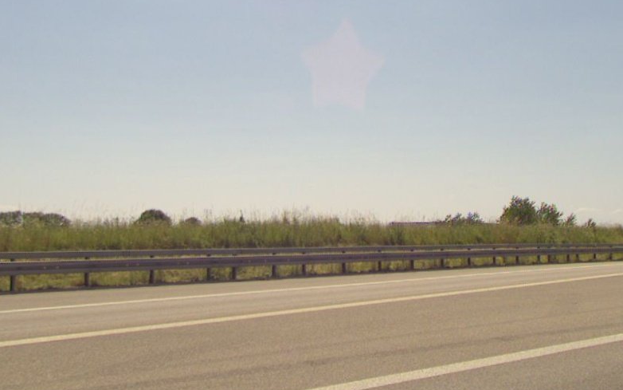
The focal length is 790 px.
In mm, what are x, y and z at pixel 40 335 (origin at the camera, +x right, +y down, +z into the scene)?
(-3371, 1681, 9666)

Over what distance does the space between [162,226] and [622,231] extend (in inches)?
1468

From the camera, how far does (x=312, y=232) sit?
98.4 ft

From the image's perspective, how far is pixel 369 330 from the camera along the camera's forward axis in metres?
10.5

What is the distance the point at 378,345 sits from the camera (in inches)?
367

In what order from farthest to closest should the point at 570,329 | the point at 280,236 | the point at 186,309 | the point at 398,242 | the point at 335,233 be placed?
the point at 398,242, the point at 335,233, the point at 280,236, the point at 186,309, the point at 570,329

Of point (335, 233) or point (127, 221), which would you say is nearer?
point (127, 221)

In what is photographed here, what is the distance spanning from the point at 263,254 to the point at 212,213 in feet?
13.0

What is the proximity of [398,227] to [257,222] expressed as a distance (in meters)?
8.19

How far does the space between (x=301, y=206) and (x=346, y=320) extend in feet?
63.7

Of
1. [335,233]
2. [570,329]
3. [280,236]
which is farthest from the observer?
[335,233]

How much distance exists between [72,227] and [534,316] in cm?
1500

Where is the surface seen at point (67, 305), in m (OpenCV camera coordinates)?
(-4.43, 1.92, 14.11)

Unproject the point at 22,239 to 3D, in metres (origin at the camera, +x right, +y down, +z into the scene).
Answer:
(-8.05, 1.21, 21.74)

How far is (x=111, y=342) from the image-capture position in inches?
363

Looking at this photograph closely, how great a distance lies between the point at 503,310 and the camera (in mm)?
13117

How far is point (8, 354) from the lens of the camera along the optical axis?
8376mm

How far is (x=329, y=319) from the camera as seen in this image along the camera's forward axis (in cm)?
1172

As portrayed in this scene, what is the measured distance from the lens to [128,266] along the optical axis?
2033cm

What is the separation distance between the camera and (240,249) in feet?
77.3

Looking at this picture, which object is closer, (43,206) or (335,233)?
(43,206)

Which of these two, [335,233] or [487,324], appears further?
[335,233]

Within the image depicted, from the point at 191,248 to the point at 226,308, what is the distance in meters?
9.23
